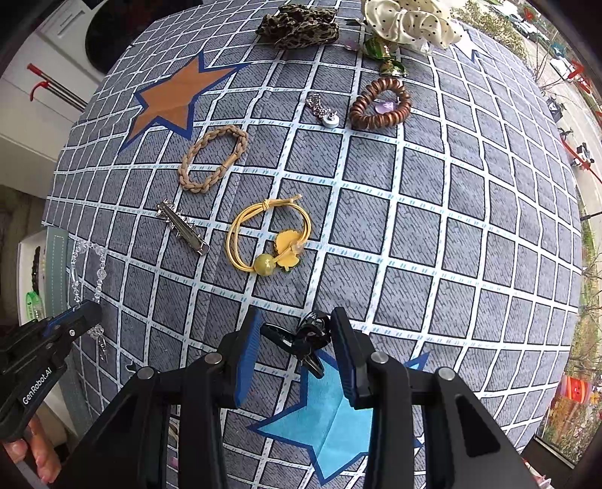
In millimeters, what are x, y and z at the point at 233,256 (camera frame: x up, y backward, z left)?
(0, -154, 42)

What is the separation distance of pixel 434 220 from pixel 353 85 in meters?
0.133

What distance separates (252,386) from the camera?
143mm

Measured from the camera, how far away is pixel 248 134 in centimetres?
16.2

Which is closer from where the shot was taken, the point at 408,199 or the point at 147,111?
the point at 408,199

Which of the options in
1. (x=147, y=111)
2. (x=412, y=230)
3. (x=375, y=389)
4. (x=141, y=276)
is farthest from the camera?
(x=147, y=111)

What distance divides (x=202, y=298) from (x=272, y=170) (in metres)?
0.103

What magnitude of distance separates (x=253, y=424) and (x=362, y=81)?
0.975 ft

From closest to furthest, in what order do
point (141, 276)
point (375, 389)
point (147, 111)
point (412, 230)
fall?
point (375, 389), point (412, 230), point (141, 276), point (147, 111)

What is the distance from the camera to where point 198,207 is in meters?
0.161

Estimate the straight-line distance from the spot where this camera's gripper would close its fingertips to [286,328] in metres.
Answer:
0.020

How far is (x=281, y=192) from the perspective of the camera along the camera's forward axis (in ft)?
0.503

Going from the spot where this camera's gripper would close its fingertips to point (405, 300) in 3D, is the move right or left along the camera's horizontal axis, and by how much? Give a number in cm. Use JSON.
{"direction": "right", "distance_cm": 7.0}

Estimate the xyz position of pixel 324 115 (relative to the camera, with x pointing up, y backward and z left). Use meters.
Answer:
(0.109, -0.154, -0.023)

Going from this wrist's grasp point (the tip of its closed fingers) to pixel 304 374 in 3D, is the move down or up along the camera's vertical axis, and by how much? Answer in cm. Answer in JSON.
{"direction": "down", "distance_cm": 4.2}

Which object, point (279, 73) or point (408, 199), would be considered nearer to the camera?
point (408, 199)

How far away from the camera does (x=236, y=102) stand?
0.552 feet

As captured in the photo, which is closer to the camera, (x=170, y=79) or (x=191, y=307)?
(x=191, y=307)

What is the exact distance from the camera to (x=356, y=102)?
146 mm

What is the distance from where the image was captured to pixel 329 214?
148 millimetres

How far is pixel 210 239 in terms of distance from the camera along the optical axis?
15.8cm

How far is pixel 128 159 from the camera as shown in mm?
181

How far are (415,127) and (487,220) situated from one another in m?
0.093

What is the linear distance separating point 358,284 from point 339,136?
107 millimetres

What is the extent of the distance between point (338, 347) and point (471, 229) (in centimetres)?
13.3

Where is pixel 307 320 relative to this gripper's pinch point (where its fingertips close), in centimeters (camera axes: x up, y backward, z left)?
(0.0, -0.1, -0.7)

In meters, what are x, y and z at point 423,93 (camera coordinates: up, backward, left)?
(0.149, -0.147, -0.117)
